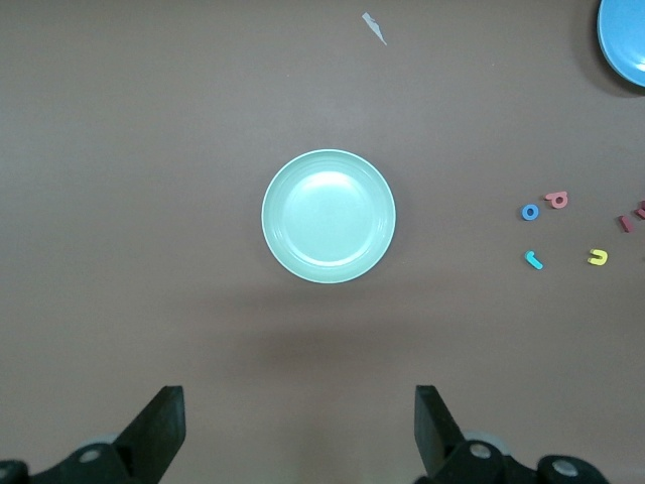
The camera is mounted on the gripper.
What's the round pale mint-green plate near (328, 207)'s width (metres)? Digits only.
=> 0.196
